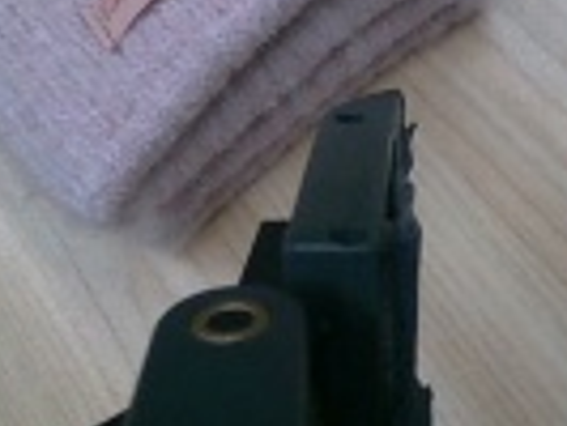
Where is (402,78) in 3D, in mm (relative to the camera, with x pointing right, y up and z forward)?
(22, 25, 167)

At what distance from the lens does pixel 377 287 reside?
7.3 cm

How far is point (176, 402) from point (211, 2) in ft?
0.296

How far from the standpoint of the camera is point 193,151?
15.2 centimetres

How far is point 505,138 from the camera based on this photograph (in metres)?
0.160

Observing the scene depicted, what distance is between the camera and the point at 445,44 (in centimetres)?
16.6

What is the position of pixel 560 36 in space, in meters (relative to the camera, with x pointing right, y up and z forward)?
(0.050, 0.032, 0.161)

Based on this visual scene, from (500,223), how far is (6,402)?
0.091m

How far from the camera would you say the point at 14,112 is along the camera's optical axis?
15.2cm

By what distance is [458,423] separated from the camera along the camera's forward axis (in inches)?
6.07

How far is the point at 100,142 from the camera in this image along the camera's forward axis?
0.478 ft

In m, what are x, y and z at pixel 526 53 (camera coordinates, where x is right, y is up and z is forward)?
(0.044, 0.029, 0.162)

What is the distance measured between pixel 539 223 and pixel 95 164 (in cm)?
7.3

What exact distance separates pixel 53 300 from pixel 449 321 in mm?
71

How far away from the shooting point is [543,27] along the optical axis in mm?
162

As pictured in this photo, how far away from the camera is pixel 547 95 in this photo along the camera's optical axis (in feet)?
0.524
